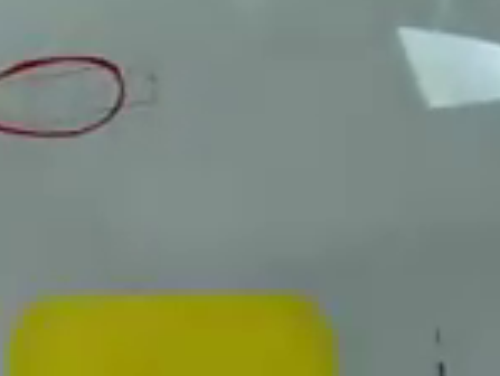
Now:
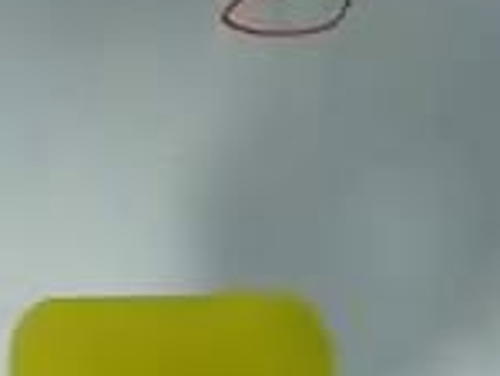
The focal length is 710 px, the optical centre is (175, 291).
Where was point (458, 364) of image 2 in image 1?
out of view
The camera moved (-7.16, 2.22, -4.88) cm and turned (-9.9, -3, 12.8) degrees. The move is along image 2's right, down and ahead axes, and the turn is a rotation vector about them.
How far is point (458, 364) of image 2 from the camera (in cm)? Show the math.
Same point in image 1: out of view, so can't triangulate
Estimated depth ≈ 19.4 cm
